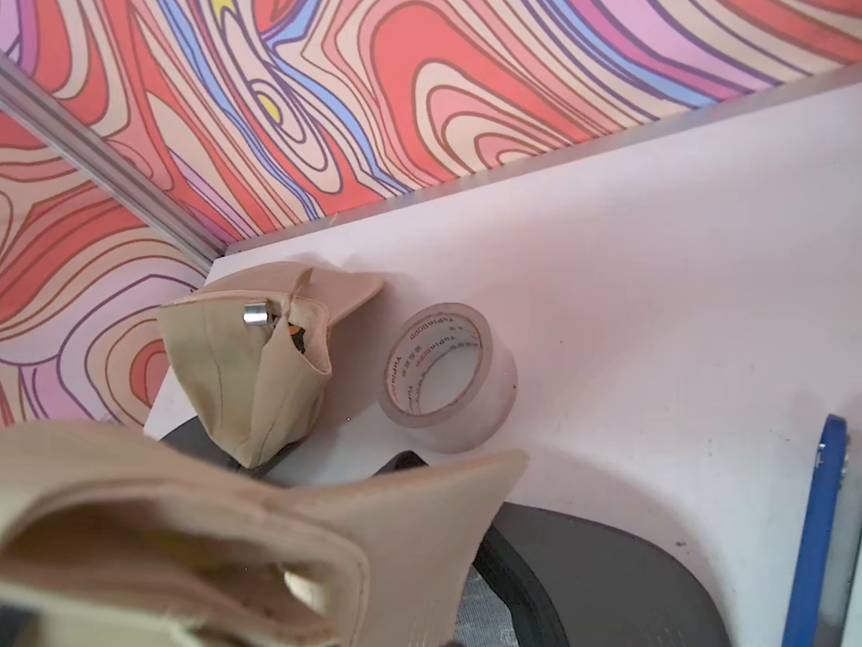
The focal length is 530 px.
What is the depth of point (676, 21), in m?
0.391
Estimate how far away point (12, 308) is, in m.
0.610
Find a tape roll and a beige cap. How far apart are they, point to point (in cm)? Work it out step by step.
Tape roll: at (450, 327), depth ≈ 41.8 cm
Beige cap: at (220, 363), depth ≈ 51.2 cm
Gap across the image ≈ 21.5 cm
Depth gap = 51.2 - 41.8 = 9.4 cm
Distance = sqrt(gap across the image^2 + depth gap^2) = sqrt(21.5^2 + 9.4^2) = 23.5 cm
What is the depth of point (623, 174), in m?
0.432
